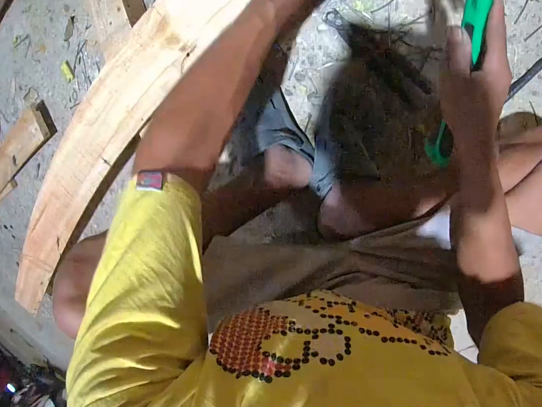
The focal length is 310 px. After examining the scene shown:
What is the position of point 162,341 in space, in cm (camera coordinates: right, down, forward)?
(-8.0, 9.4, 18.9)

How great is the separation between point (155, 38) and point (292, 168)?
1.019ft

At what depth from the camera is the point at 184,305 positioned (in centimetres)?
21.9

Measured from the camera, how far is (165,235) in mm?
226

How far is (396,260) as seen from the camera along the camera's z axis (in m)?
0.413

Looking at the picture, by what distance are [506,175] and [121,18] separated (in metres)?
0.670

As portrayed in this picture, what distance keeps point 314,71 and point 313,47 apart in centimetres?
4.3

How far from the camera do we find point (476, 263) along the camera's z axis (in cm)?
29.9

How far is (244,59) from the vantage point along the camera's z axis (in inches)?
11.74

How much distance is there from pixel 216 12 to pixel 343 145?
0.289 metres

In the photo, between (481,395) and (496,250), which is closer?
(481,395)

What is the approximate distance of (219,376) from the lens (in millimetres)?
193

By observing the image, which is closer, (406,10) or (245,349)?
(245,349)

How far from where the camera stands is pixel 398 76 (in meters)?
0.460

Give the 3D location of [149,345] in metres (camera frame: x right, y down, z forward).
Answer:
(-0.089, 0.095, 0.183)

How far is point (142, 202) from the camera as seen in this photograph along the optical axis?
23.5 centimetres

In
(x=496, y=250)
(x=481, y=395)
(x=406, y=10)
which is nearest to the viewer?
(x=481, y=395)

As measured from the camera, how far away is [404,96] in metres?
0.467

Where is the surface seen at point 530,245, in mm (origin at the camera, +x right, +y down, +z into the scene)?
(698, 124, 608)

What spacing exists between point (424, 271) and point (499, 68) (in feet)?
0.988

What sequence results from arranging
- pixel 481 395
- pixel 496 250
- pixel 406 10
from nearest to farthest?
1. pixel 481 395
2. pixel 496 250
3. pixel 406 10

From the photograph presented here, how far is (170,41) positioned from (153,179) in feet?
0.911
